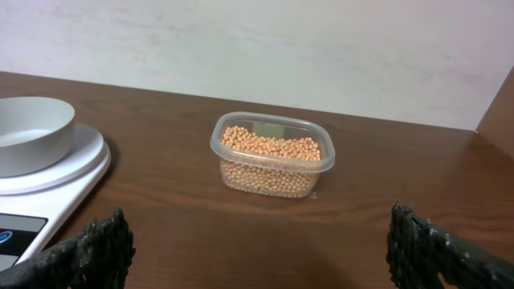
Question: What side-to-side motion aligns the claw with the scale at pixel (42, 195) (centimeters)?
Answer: 22.9 to the left

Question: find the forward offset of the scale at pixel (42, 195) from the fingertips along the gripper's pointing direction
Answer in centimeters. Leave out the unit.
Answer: 15.5

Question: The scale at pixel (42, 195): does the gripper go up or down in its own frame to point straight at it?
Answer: down

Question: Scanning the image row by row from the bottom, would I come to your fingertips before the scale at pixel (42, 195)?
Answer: yes

